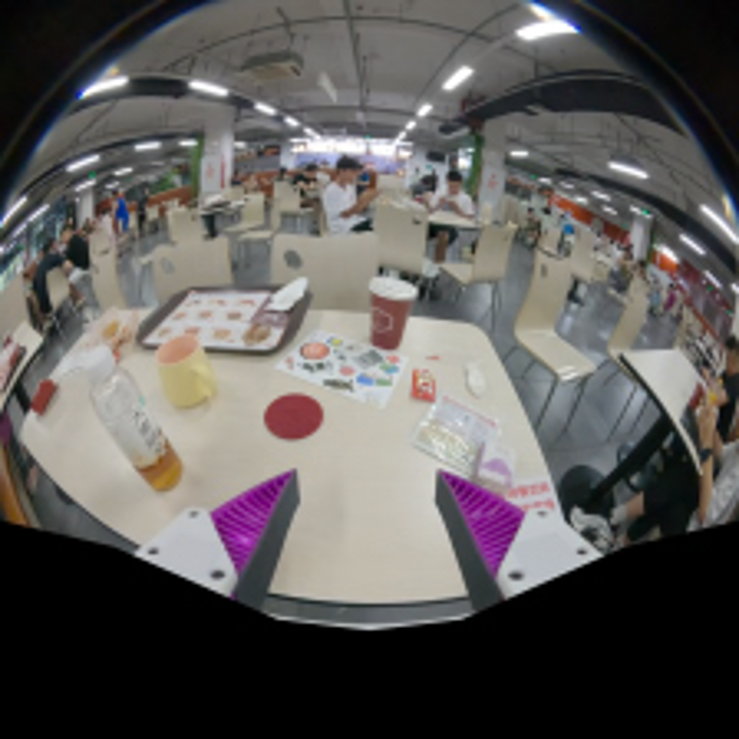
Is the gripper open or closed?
open

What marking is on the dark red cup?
a white hexagon outline

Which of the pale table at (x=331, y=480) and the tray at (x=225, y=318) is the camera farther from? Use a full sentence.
In terms of distance to the camera, between the pale table at (x=331, y=480) and the tray at (x=225, y=318) the larger belongs to the tray.

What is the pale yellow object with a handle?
a mug

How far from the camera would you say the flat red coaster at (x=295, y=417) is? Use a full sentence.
The camera depth at the flat red coaster at (x=295, y=417) is 42.0cm.

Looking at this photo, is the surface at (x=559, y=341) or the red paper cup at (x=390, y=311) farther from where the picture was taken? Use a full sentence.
Checking the surface at (x=559, y=341) against the red paper cup at (x=390, y=311), the farther from the camera turns out to be the surface at (x=559, y=341).

